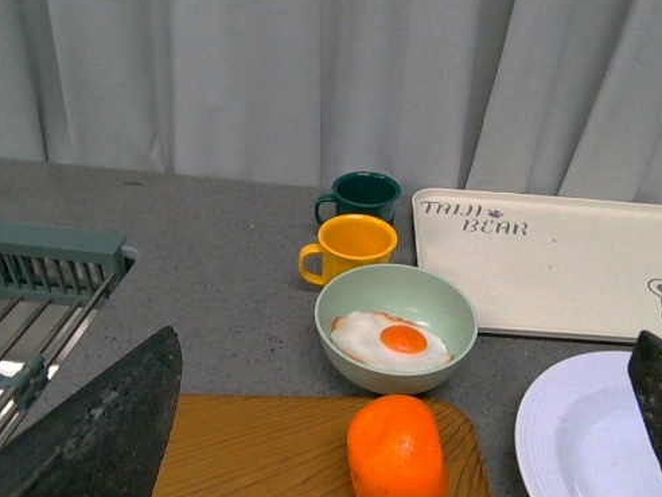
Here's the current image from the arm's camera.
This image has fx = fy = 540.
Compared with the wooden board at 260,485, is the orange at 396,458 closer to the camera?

Yes.

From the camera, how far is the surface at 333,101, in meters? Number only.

0.676

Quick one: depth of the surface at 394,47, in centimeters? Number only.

62.2

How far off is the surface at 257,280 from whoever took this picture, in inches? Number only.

22.1

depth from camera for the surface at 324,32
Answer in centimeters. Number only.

62.5

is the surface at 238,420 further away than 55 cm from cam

No.

